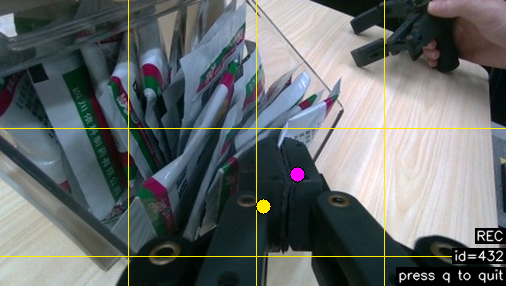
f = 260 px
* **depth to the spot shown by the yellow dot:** 0.069 m
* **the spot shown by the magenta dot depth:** 0.082 m
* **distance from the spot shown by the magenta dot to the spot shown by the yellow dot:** 0.019 m
